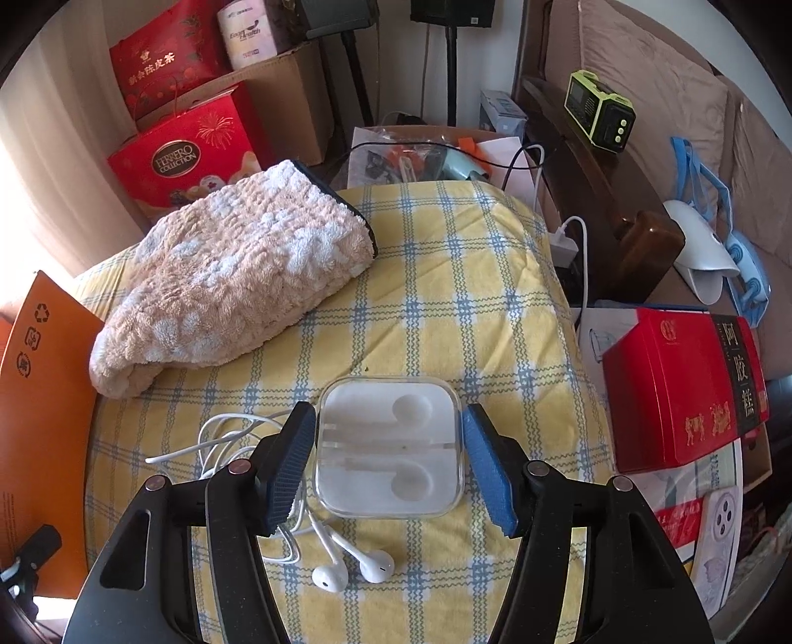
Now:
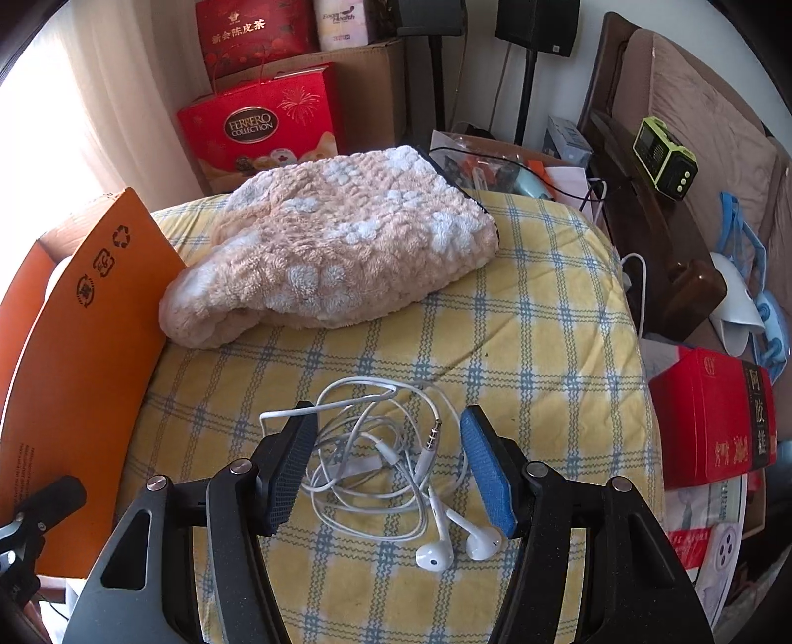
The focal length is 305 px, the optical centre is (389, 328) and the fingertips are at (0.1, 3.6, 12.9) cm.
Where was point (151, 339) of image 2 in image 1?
[84, 396]
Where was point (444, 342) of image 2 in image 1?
[321, 362]
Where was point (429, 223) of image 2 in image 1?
[288, 243]
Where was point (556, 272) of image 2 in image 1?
[452, 261]
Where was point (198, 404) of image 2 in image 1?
[133, 448]
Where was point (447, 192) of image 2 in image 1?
[319, 202]
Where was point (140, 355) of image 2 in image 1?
[82, 411]
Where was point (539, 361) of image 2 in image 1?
[429, 368]
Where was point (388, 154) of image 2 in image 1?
[268, 174]
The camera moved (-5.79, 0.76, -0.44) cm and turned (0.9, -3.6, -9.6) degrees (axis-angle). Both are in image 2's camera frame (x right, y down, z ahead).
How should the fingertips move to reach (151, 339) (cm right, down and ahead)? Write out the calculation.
Match in image 1: (84, 396)
Lens distortion: too large to triangulate
Depth ≈ 15.2 cm
Right of the camera ≈ -15.3 cm
Down from the camera ≈ 0.7 cm
Offset = (right, down, depth) - fingertips = (-15.3, 0.7, 15.2) - (0.1, 3.6, 12.9) = (-15.4, -2.9, 2.3) cm
Between the fingers? no
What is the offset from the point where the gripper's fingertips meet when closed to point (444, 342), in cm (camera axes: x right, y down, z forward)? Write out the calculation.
Match in image 1: (321, 362)
Lens distortion: small
Corrected for the turn = (321, 362) rotated by (-0.9, 3.6, 9.6) degrees = (336, 356)
Disparity in x = 336 - 444 = -108 px
Pixels from centre = 336 - 389 = -53 px
Depth = (focal length · move right - pixels from centre · move ahead) / disparity = (305 · (-5.79) - (-53) · (-0.44)) / (-108) = (-1765.95 - 23.32) / (-108) = -1789.27 / (-108) = 16.6 cm
Right of the camera = (x - centre x) · depth / focal length = (444 - 389) · 16.6 / 305 = 3.0 cm
Down from the camera = (y - centre y) · depth / focal length = (342 - 328) · 16.6 / 305 = 0.8 cm
Offset = (right, down, depth) - fingertips = (3.0, 0.8, 16.6) - (0.1, 3.6, 12.9) = (2.9, -2.8, 3.7) cm
Between the fingers? no
